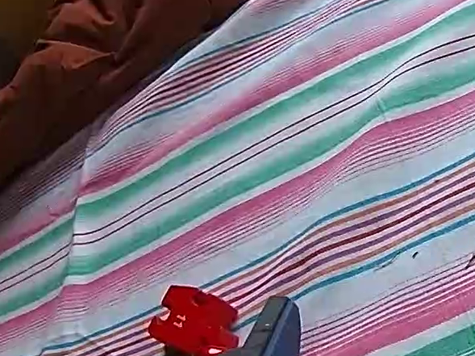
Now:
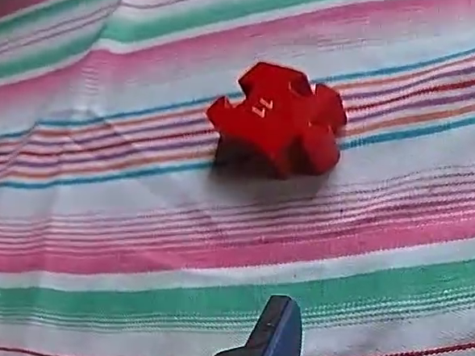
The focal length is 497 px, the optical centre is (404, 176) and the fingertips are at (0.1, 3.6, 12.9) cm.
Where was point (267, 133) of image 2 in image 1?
[186, 338]
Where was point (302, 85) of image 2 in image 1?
[199, 298]
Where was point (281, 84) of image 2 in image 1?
[186, 300]
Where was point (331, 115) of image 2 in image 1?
[221, 317]
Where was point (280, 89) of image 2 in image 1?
[187, 304]
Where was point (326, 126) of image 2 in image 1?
[219, 326]
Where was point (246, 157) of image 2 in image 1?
[180, 353]
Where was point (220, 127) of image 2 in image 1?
[158, 338]
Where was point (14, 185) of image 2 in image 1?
out of view
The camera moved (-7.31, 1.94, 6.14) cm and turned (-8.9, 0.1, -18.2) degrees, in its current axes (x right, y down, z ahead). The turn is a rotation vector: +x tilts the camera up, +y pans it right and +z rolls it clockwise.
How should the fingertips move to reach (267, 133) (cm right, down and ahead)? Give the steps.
Match in image 1: (186, 338)
Lens distortion: too large to triangulate
Estimated depth ≈ 15.3 cm
Right of the camera ≈ -4.4 cm
Down from the camera ≈ -1.3 cm
Offset = (right, down, depth) - fingertips = (-4.4, -1.3, 15.3) - (0.1, 3.6, 12.9) = (-4.5, -4.9, 2.4) cm
Would closing now pinch that exact spot? no
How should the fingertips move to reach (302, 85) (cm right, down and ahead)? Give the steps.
Match in image 1: (199, 298)
Lens distortion: too large to triangulate
Estimated depth ≈ 16.4 cm
Right of the camera ≈ -3.5 cm
Down from the camera ≈ -3.1 cm
Offset = (right, down, depth) - fingertips = (-3.5, -3.1, 16.4) - (0.1, 3.6, 12.9) = (-3.6, -6.7, 3.5) cm
Would closing now pinch that exact spot? no
